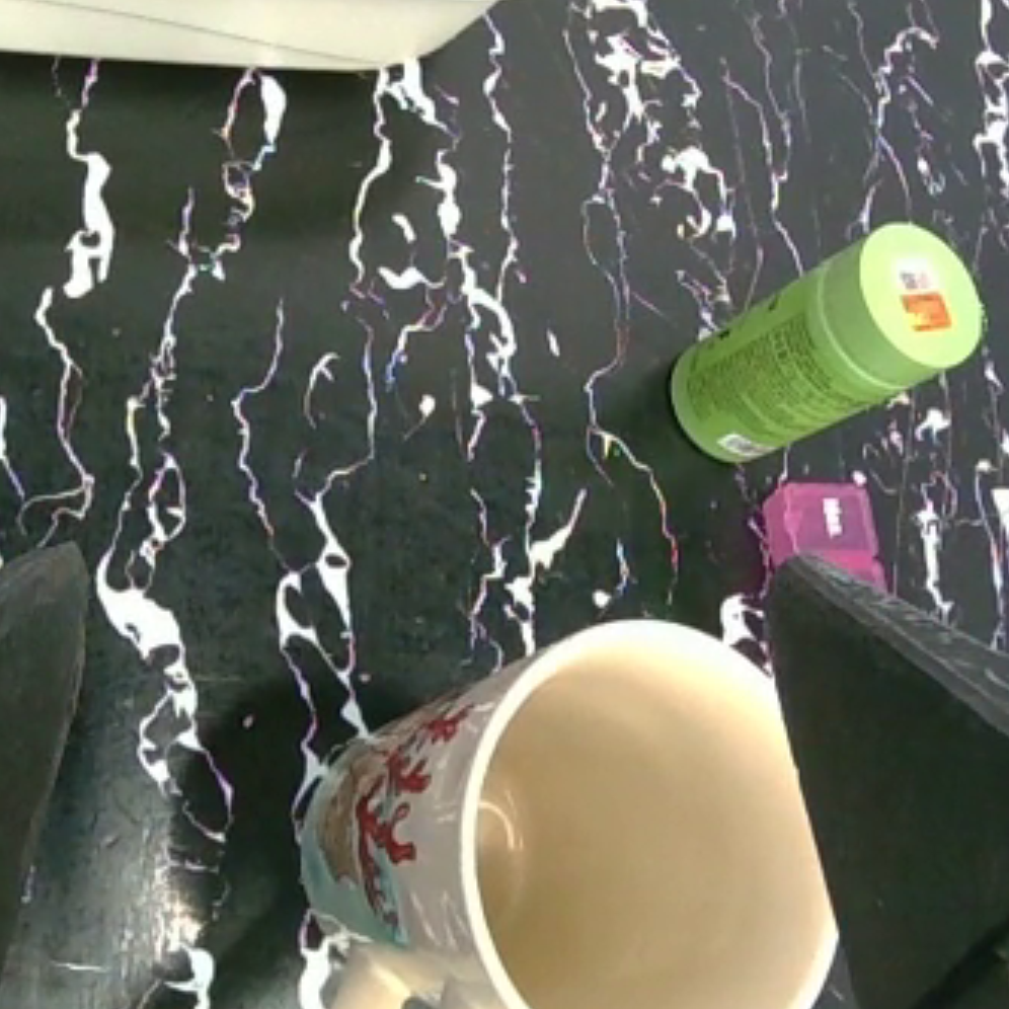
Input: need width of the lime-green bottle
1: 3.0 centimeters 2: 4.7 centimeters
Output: 2
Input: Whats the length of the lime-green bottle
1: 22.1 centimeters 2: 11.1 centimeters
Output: 2
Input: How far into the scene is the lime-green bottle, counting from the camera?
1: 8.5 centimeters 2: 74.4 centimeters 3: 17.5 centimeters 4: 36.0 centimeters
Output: 4
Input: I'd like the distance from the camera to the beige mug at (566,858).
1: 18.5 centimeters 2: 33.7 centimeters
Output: 2
